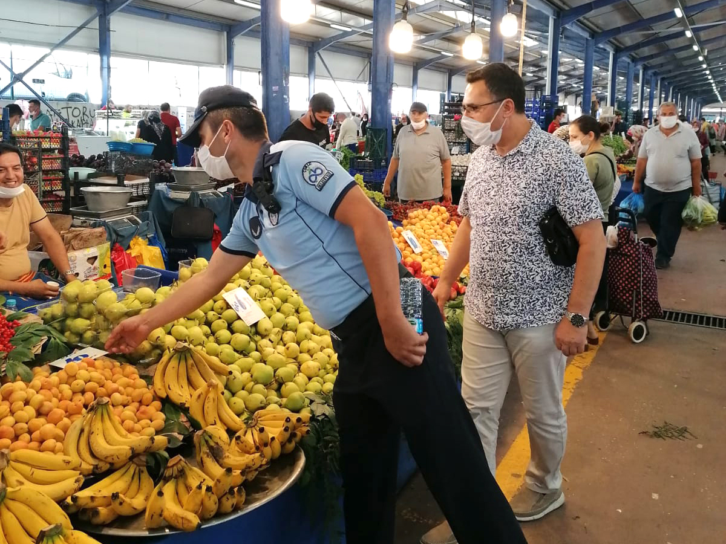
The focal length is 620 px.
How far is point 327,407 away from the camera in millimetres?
2404

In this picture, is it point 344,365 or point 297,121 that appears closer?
point 344,365

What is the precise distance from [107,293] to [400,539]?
171 centimetres

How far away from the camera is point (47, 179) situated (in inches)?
203

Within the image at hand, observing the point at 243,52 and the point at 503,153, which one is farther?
the point at 243,52

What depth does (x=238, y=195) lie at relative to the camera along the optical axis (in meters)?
6.52

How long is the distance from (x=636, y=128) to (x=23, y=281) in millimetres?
17585

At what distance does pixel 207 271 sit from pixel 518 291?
4.02 ft

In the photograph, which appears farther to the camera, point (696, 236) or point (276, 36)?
point (696, 236)

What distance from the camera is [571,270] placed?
2543mm

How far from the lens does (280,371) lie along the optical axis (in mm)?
2611

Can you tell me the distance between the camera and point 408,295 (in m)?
1.89

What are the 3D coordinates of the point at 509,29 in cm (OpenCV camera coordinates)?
(247, -407, 1041)

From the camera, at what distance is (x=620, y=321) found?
6.08 meters

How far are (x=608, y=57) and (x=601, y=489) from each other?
30613 mm

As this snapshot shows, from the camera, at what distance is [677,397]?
4.41 m

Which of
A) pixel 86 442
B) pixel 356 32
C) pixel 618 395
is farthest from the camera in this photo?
pixel 356 32

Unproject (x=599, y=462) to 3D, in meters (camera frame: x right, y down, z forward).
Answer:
(1.34, 1.08, 3.51)

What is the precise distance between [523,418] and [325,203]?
2.90 meters

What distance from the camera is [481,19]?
21.2 meters

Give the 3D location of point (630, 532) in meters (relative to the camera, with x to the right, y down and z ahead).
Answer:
(1.26, 1.22, 2.91)

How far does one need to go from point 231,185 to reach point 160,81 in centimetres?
1503

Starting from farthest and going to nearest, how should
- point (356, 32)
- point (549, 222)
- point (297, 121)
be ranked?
point (356, 32) > point (297, 121) > point (549, 222)
